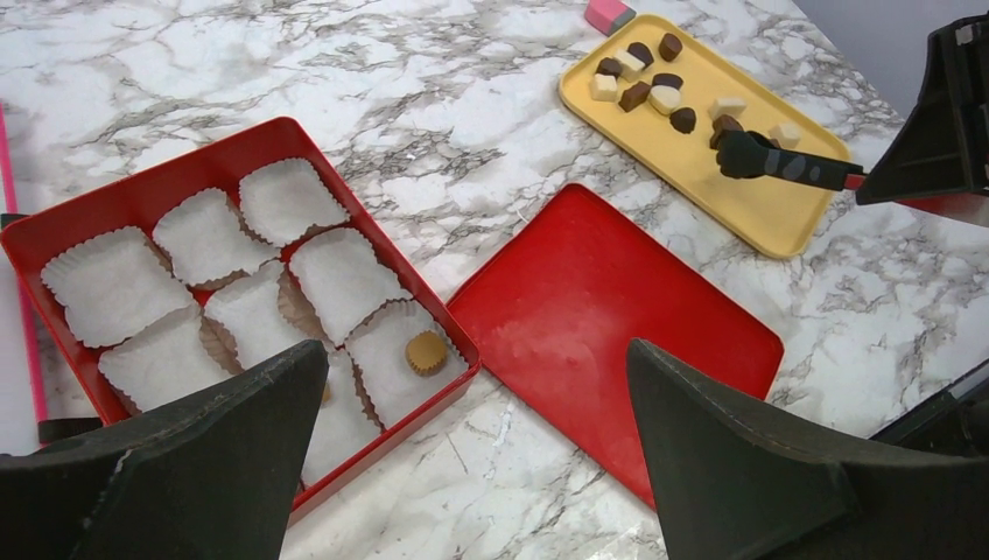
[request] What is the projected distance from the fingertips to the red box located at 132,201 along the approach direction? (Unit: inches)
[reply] 7.6 inches
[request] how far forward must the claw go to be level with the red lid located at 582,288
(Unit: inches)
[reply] 7.9 inches
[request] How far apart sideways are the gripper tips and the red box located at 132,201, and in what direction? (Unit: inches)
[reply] 9.8 inches to the left
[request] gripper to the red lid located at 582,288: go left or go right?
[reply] right
